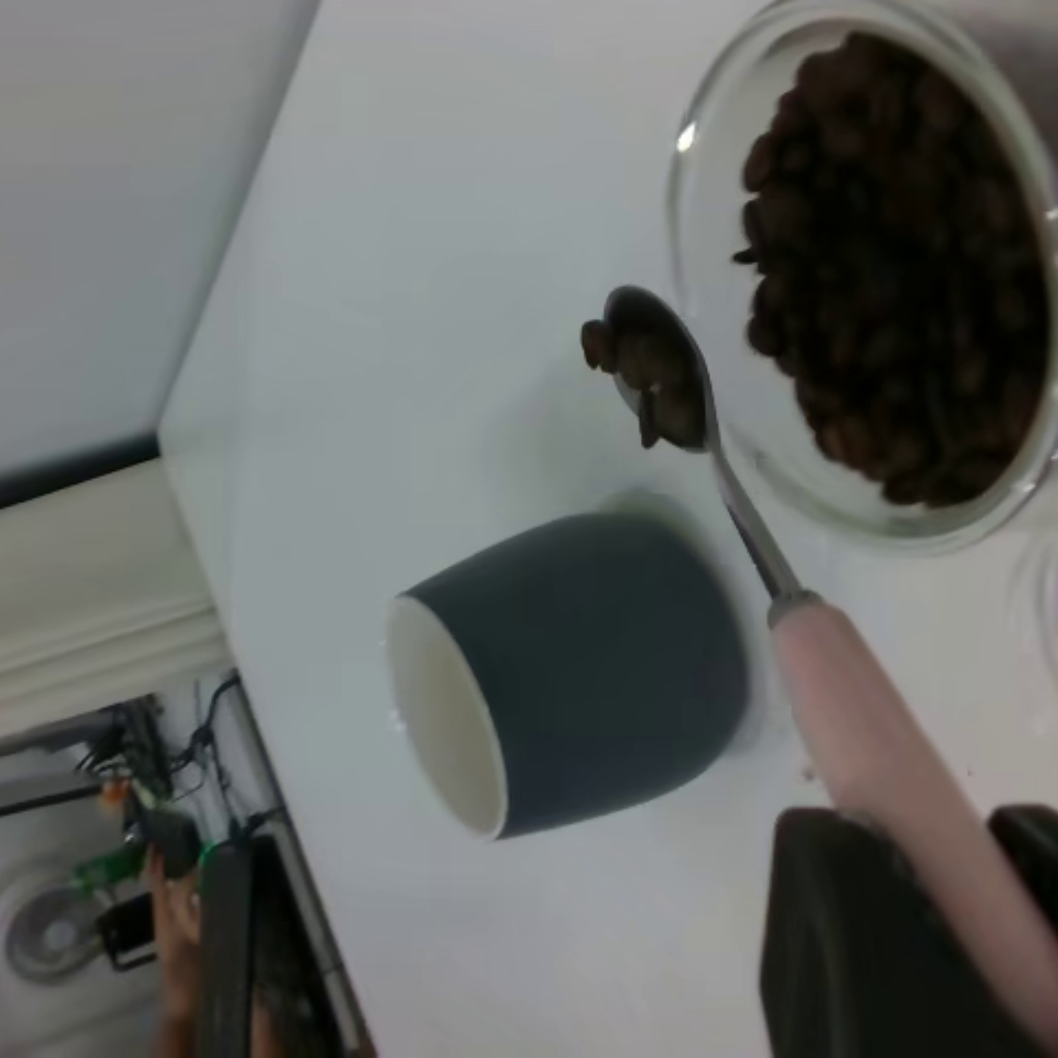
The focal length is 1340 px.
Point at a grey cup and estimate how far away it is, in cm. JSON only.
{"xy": [602, 660], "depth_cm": 37.7}
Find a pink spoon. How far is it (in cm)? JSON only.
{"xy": [880, 741], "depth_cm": 12.2}
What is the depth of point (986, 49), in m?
0.185
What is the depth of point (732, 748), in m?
0.426
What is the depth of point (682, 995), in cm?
51.1
